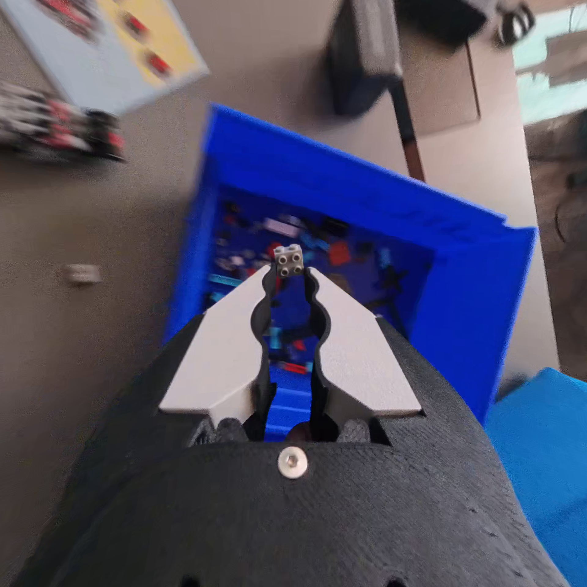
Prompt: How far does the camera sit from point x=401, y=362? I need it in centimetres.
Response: Somewhere near 7.9cm.

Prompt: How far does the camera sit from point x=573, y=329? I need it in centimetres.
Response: Somewhere near 149.7cm.

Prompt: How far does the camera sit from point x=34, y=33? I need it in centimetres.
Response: Somewhere near 21.1cm.

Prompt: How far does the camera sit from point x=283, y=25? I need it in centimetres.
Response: Somewhere near 25.0cm.

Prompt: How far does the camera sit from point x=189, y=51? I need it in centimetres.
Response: Somewhere near 23.6cm.

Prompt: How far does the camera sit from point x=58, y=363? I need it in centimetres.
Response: Somewhere near 24.4cm.

